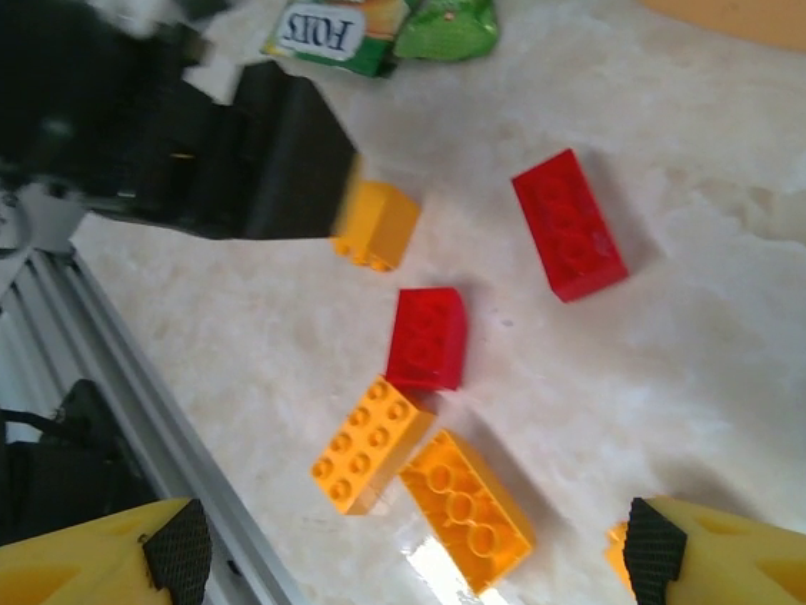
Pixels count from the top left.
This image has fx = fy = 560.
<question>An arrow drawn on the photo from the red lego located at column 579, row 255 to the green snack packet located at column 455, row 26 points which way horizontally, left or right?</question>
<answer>left</answer>
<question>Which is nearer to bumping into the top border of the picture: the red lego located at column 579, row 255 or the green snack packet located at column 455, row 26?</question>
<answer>the green snack packet</answer>
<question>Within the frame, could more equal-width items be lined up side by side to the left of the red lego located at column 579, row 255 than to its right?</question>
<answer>yes</answer>
